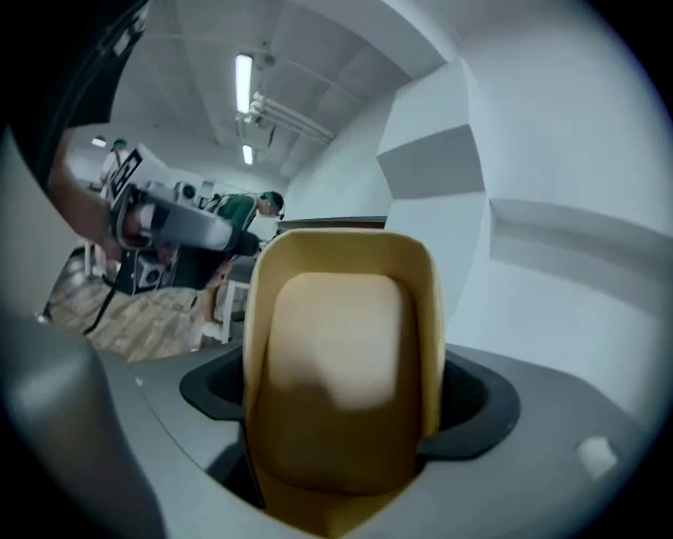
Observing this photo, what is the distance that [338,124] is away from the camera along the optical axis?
6.661 ft

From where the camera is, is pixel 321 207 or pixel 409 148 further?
pixel 321 207

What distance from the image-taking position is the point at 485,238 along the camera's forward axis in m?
0.379

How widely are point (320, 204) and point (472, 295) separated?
1.645 m

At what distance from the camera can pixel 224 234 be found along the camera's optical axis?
0.350 feet

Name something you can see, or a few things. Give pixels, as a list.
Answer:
- container (342,380)

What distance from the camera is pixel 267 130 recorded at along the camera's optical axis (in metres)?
2.241

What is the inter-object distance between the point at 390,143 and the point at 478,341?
2.675 feet

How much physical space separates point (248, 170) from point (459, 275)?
217.59 inches

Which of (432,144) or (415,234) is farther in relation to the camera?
(415,234)

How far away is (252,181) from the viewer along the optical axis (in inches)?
162.45

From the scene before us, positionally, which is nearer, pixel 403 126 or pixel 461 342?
pixel 461 342

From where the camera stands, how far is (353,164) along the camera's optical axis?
4.217 feet

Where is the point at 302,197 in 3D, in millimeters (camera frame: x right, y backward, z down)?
(-617, -2562, -1193)

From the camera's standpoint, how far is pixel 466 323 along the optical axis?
433mm

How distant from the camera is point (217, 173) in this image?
11.781 ft

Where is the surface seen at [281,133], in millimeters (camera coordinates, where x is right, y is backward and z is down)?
(-1150, -2545, -2699)

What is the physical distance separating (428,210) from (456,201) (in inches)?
4.26
